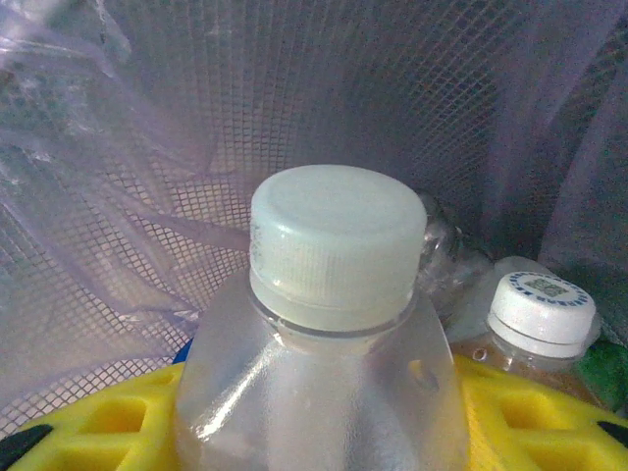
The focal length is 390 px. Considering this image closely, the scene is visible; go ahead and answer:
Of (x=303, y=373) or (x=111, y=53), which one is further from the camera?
(x=111, y=53)

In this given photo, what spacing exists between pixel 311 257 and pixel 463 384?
0.043 metres

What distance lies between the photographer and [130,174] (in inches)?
5.08

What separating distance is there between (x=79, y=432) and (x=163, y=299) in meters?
0.105

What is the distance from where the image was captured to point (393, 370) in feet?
0.221

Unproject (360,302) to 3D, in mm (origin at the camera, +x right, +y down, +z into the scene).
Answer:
(8, 11, 65)

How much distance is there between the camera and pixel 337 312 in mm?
64

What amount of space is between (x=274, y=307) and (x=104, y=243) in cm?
9.6

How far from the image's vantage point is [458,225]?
198mm

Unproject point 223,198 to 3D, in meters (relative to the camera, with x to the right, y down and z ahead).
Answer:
(-0.037, -0.016, 0.152)

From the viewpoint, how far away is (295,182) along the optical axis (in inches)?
2.94

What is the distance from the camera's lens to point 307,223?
63 mm

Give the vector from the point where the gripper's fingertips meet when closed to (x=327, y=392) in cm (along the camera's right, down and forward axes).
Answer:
(0.1, -1.0, -3.1)

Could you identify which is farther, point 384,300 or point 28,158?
point 28,158

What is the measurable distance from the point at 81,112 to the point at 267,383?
3.84 inches

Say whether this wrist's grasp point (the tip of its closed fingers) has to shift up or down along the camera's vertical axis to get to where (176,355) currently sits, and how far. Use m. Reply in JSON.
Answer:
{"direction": "down", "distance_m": 0.021}

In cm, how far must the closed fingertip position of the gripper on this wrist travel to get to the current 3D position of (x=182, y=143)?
8.9

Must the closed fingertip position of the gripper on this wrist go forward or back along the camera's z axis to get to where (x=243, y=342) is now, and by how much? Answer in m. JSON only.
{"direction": "back", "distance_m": 0.022}

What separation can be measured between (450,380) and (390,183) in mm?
41

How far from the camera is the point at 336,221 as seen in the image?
64mm

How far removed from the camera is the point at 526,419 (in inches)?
2.80

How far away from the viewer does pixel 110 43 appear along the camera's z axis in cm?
10.1

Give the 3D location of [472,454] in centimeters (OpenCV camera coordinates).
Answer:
(2.8, 3.8, 6.7)

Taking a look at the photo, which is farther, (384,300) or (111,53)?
(111,53)

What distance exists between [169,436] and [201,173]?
0.095m
